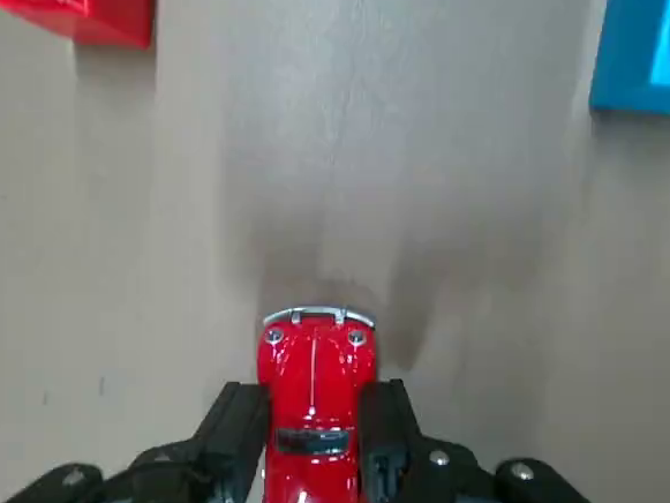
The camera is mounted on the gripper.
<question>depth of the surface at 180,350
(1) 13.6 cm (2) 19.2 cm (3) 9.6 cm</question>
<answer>(2) 19.2 cm</answer>
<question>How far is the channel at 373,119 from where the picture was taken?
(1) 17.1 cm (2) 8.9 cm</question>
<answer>(1) 17.1 cm</answer>
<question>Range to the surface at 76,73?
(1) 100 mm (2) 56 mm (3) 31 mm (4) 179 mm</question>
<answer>(4) 179 mm</answer>
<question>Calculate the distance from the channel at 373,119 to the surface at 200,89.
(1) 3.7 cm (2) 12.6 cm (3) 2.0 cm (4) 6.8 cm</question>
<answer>(4) 6.8 cm</answer>
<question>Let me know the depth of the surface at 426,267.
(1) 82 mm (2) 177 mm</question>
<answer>(2) 177 mm</answer>
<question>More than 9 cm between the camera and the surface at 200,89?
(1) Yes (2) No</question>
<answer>(1) Yes</answer>
